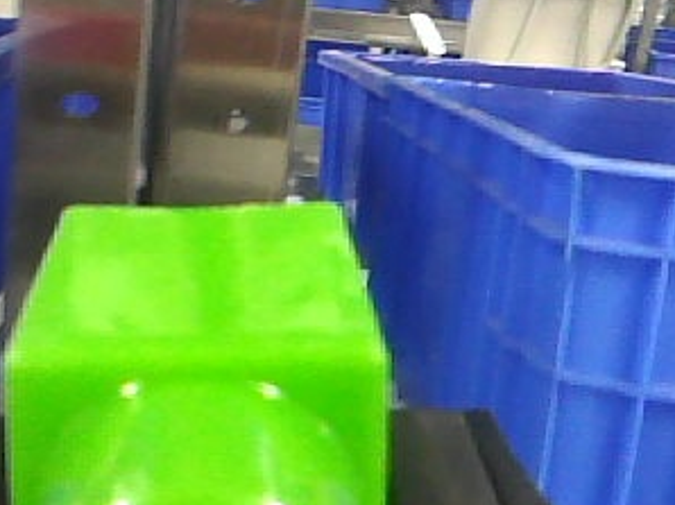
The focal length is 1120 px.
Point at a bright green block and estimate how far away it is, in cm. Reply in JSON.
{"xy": [200, 370], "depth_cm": 8.9}
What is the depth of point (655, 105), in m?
0.787
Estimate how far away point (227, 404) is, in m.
0.088
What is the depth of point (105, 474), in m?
0.082
